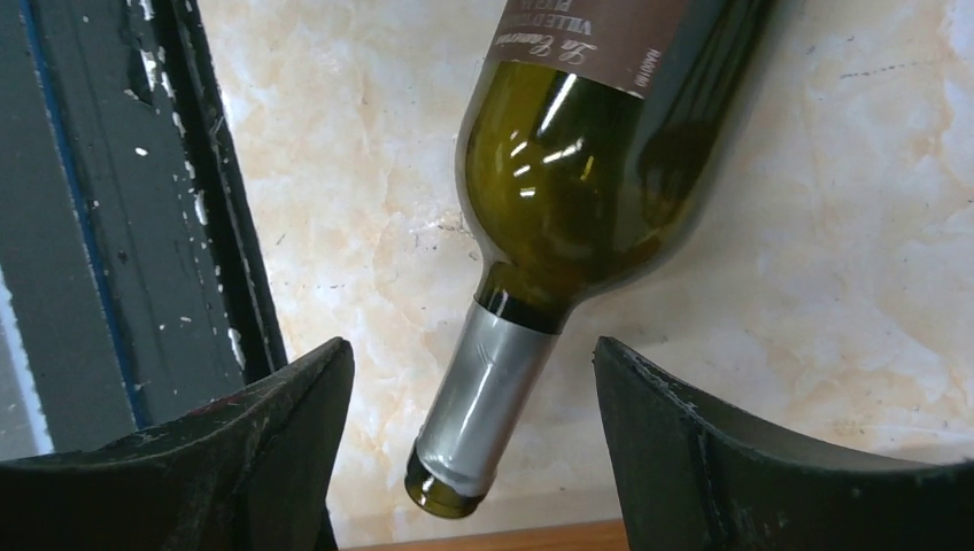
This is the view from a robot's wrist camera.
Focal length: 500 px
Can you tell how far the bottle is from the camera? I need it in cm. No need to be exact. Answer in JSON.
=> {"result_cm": 11}
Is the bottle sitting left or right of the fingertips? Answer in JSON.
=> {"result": "right"}
